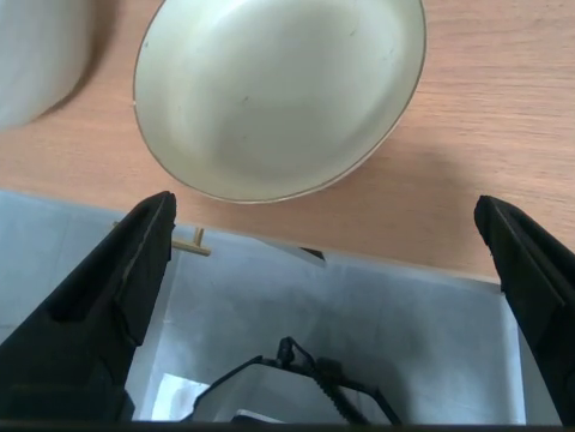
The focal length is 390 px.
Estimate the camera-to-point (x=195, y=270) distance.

43 inches

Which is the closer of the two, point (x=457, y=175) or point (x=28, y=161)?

Point (x=457, y=175)

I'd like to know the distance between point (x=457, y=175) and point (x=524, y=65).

3 inches

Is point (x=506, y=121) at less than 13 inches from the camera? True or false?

True

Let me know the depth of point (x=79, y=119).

11 inches

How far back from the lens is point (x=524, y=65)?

8 inches

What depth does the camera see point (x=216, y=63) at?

9 inches

